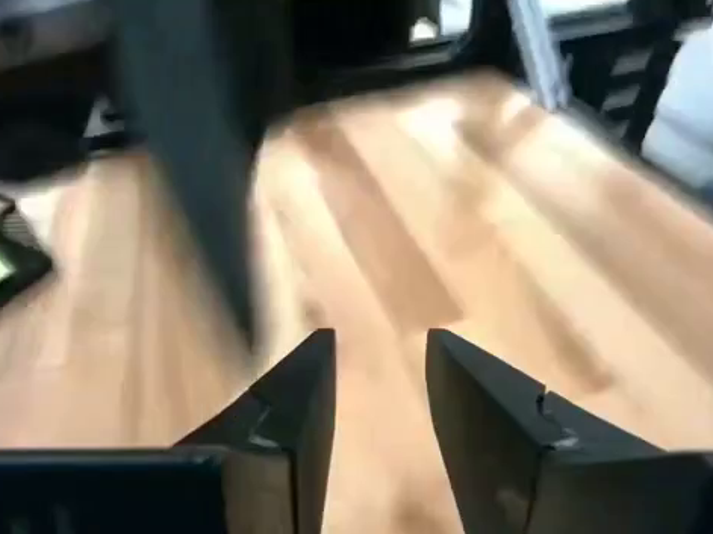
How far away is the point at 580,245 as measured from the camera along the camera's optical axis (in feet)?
1.031

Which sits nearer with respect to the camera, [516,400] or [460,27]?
[516,400]

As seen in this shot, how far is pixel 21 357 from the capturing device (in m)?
0.271

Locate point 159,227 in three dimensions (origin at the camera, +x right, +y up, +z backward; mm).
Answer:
(-145, 29, -357)

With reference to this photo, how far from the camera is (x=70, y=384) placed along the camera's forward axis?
256mm

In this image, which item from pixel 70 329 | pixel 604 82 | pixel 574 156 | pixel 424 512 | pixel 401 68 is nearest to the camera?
pixel 424 512

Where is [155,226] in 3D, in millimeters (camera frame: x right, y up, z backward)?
(-149, 30, -359)

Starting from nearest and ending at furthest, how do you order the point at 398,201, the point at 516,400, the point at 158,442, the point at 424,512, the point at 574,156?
the point at 516,400 → the point at 424,512 → the point at 158,442 → the point at 398,201 → the point at 574,156

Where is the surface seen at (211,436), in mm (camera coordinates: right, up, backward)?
(-18, -21, -61)

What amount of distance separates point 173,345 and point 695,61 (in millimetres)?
3229

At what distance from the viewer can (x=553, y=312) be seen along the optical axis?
275 mm

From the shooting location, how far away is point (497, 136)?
425 millimetres

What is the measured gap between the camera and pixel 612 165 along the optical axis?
379mm

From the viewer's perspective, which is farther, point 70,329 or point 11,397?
point 70,329

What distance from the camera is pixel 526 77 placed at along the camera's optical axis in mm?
485

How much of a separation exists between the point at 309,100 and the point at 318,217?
19.4cm

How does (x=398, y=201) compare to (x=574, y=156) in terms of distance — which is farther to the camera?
(x=574, y=156)

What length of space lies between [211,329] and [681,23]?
0.617 metres

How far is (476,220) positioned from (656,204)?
124mm

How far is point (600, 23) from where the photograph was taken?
1.822ft

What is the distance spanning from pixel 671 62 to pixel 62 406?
27.37 inches

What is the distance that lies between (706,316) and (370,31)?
25.3 centimetres

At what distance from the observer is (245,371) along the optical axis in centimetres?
25.6
